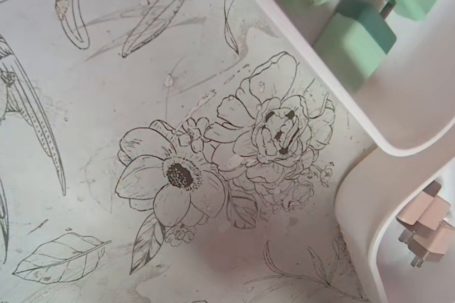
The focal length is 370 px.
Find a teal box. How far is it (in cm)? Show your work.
Location: (352, 45)
Opposite edges: (328, 25), (380, 62)
Span in the image = sqrt((380 - 328)**2 + (62 - 25)**2) = 64 px
Physical span ~ 4.4 cm
Depth = focal length * physical span / span in the image = 370 * 4.4 / 64 = 25.4 cm
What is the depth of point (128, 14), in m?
0.20
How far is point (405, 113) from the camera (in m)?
0.28
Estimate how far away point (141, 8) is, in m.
0.20
